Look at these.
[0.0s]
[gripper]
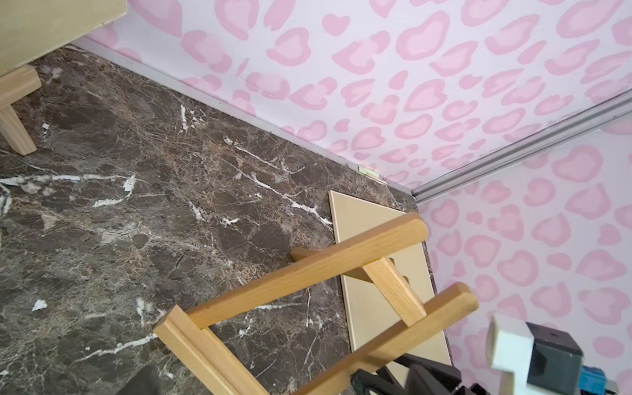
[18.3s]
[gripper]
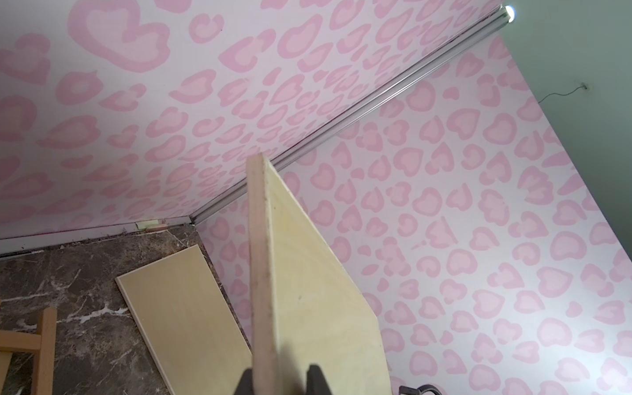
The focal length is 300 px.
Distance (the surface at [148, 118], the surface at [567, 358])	103.6 cm
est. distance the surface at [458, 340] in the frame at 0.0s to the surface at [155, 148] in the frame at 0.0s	76.3 cm
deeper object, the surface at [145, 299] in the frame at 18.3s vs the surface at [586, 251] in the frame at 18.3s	the surface at [586, 251] in the frame at 18.3s
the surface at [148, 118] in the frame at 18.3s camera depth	37.3 cm
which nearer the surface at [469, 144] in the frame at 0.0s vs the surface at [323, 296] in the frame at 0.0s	the surface at [323, 296] in the frame at 0.0s
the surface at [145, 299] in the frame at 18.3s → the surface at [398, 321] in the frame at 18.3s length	65.4 cm
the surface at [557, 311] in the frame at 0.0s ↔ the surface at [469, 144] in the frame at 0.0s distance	35.5 cm
